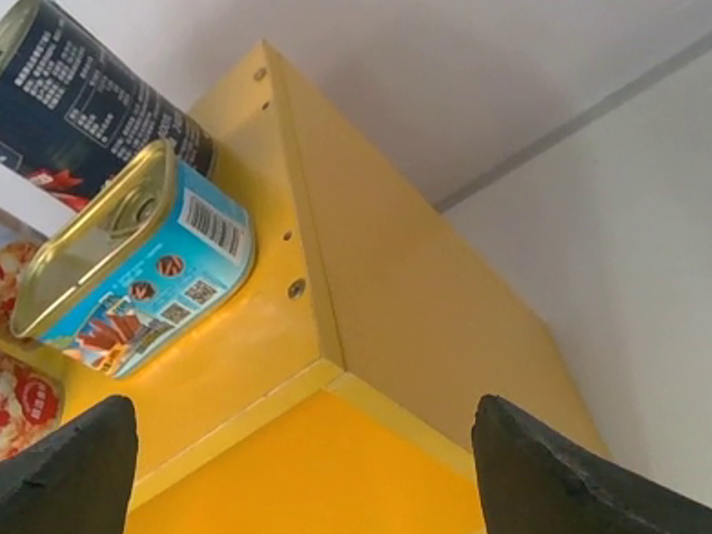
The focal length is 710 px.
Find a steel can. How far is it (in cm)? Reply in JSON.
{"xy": [157, 250], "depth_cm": 26.4}
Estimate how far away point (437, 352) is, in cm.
32.7
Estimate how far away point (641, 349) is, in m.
0.539
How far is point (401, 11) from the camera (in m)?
0.621
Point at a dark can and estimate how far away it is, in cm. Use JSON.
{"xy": [44, 99], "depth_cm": 30.0}
